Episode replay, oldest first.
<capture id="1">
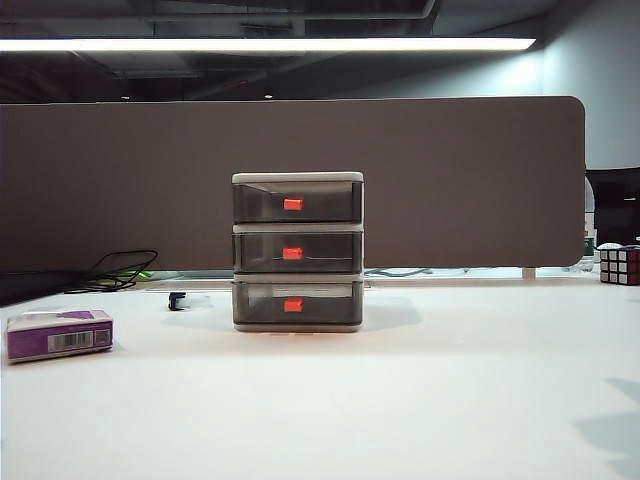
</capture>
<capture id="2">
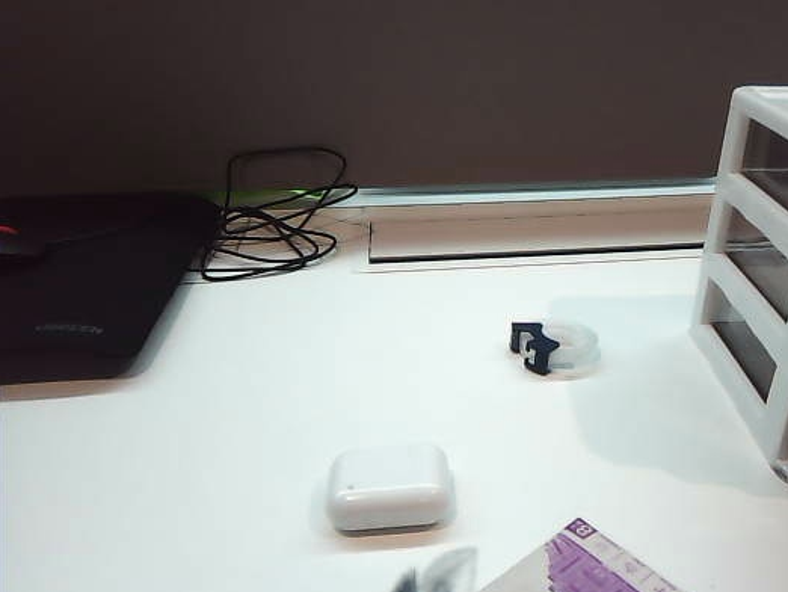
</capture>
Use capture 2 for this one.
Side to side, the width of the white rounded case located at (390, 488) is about 3.8 cm.
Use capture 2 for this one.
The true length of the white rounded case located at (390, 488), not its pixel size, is 5.5 cm.
